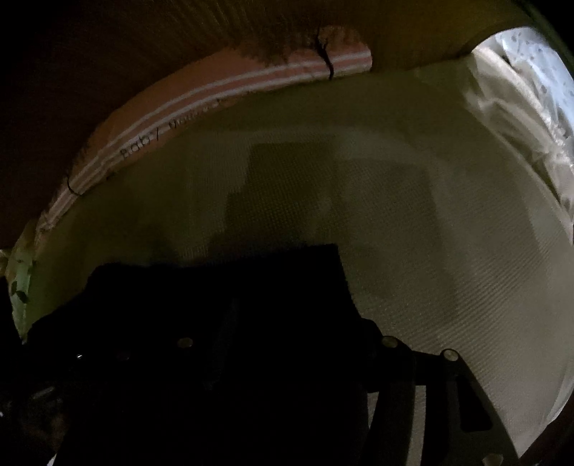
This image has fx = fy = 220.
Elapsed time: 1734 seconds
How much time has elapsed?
1734 seconds have elapsed.
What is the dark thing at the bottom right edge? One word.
Gripper
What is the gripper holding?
Nothing that can be seen
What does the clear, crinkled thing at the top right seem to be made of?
It seems to be made of thin, clear plastic.
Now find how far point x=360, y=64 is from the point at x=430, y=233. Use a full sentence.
distance from the point at x=430, y=233 to point x=360, y=64 is roughly 36.0 centimetres
